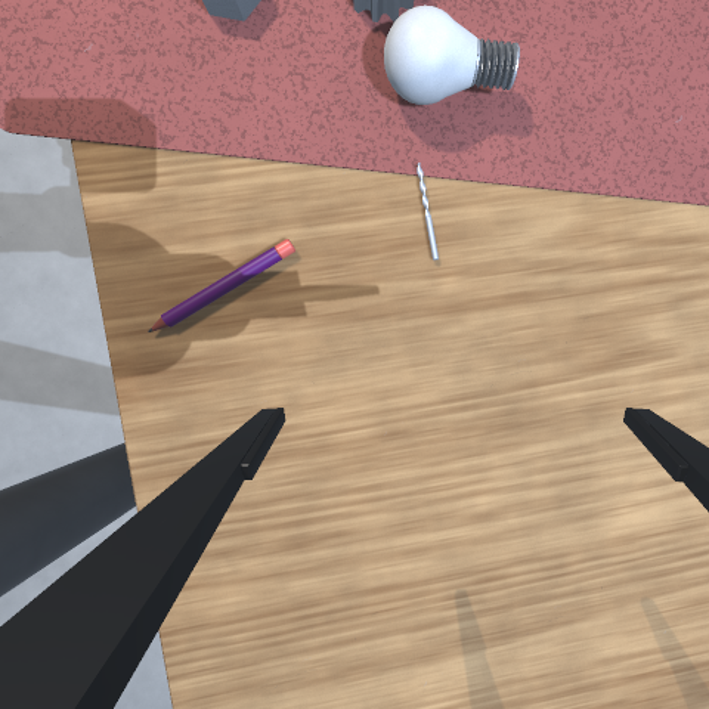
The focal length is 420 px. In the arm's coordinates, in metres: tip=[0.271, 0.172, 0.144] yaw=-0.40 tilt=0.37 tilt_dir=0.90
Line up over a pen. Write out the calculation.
Pen: pixel (223, 285)
Spot straight below the gripper: (409, 375)
Offset right in the image ≈ -0.119 m
Offset up in the image ≈ 0.059 m
Image right, in the arm's axes = (cos(yaw), sin(yaw)) = (cos(-0.40), sin(-0.40)) = (0.921, -0.389)
Image up, in the arm's axes = (-sin(yaw), cos(yaw)) = (0.389, 0.921)
Move = offset right × image right + offset up × image up = -0.119 × (0.921, -0.389) + 0.059 × (0.389, 0.921) = (-0.087, 0.101) m
Goal = tip + move = (0.271, 0.172) + (-0.087, 0.101) = (0.184, 0.273) m
Length of the move = √((-0.087)² + 0.101²) = 0.133 m
Lined up already (within 0.02 m)? 0.133 ≥ 0.02, so no
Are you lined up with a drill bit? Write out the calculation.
Drill bit: pixel (427, 214)
Spot straight below the gripper: (409, 375)
Offset right in the image ≈ 0.012 m
Offset up in the image ≈ 0.109 m
Image right, in the arm's axes = (cos(yaw), sin(yaw)) = (cos(-0.40), sin(-0.40)) = (0.921, -0.389)
Image up, in the arm's axes = (-sin(yaw), cos(yaw)) = (0.389, 0.921)
Move = offset right × image right + offset up × image up = 0.012 × (0.921, -0.389) + 0.109 × (0.389, 0.921) = (0.053, 0.096) m
Goal = tip + move = (0.271, 0.172) + (0.053, 0.096) = (0.324, 0.268) m
Length of the move = √(0.053² + 0.096²) = 0.110 m
Lined up (within 0.02 m)? 0.110 ≥ 0.02, so no
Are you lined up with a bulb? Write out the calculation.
Bulb: pixel (443, 58)
Spot straight below the gripper: (409, 375)
Offset right in the image ≈ 0.017 m
Offset up in the image ≈ 0.186 m
Image right, in the arm's axes = (cos(yaw), sin(yaw)) = (cos(-0.40), sin(-0.40)) = (0.921, -0.389)
Image up, in the arm's axes = (-sin(yaw), cos(yaw)) = (0.389, 0.921)
Move = offset right × image right + offset up × image up = 0.017 × (0.921, -0.389) + 0.186 × (0.389, 0.921) = (0.088, 0.165) m
Goal = tip + move = (0.271, 0.172) + (0.088, 0.165) = (0.359, 0.337) m
Length of the move = √(0.088² + 0.165²) = 0.187 m
Lined up (within 0.02 m)? 0.187 ≥ 0.02, so no
